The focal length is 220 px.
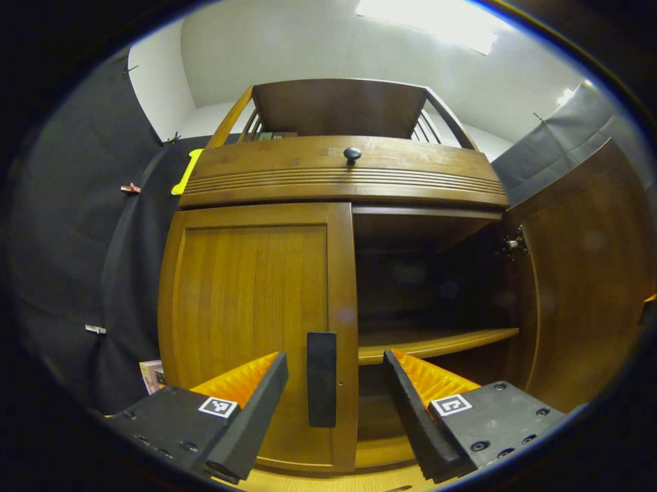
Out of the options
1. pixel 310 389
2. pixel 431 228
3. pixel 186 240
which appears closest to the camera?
pixel 310 389

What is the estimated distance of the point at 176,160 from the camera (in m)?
0.835

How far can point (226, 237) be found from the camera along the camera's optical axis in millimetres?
278

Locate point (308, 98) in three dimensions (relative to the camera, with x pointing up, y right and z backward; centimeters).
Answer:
(56.6, -7.0, -58.1)

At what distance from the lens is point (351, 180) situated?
0.996ft

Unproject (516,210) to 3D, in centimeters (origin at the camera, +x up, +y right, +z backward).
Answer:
(6.8, 30.7, -25.6)

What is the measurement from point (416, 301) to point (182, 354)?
597 mm

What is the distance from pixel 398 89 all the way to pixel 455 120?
0.262 metres

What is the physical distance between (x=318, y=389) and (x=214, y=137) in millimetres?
538

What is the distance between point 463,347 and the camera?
24.0cm

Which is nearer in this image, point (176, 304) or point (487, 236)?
point (176, 304)

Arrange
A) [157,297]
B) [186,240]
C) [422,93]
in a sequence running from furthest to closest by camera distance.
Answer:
1. [157,297]
2. [422,93]
3. [186,240]

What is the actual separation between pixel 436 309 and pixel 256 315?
1.748 ft

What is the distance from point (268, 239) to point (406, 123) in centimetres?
75.1

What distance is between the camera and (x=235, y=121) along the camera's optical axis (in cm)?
44.5

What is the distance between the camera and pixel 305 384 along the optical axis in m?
0.212

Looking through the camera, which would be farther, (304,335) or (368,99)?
(368,99)

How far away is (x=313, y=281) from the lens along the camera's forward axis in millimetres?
258

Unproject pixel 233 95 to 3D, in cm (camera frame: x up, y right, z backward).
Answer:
(163.9, -91.1, -146.9)

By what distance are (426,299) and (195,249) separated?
0.606m

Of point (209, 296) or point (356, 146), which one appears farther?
point (356, 146)

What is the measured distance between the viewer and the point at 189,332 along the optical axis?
0.229 m

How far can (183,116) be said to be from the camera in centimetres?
136.1
